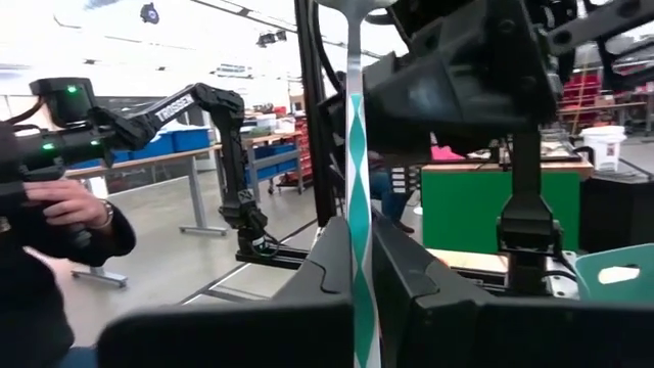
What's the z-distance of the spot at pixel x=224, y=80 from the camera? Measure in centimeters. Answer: 481.4
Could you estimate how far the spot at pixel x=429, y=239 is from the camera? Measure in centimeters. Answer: 173.1
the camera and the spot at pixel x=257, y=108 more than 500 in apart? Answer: no
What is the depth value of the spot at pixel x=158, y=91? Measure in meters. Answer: 4.410
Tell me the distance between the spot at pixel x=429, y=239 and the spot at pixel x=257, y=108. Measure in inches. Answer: 149.3
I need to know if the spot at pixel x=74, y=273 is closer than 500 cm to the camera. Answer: yes
